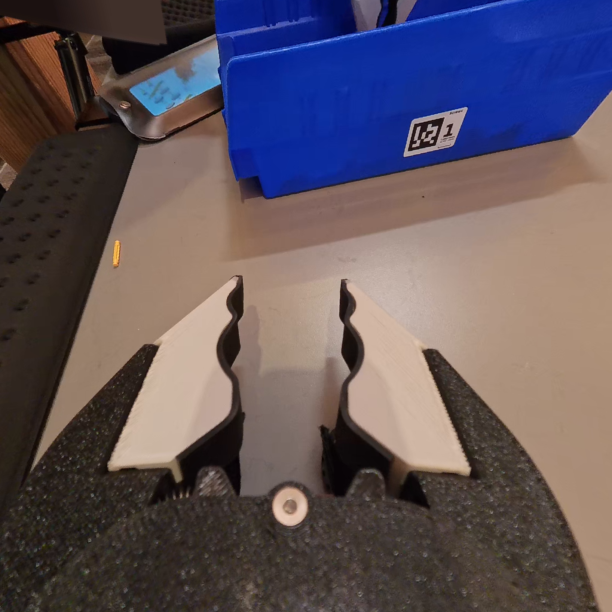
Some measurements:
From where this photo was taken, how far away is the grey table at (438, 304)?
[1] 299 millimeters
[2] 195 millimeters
[2]
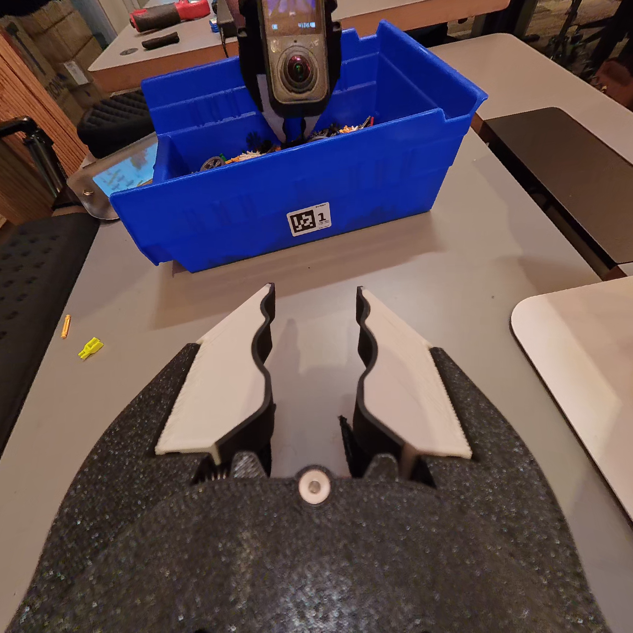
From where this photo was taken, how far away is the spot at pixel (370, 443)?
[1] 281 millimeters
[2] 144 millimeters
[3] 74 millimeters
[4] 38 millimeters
[3]
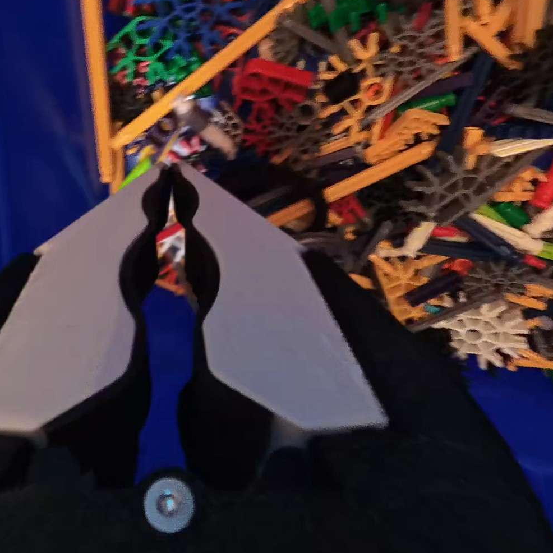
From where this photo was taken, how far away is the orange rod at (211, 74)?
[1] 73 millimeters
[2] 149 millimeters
[2]
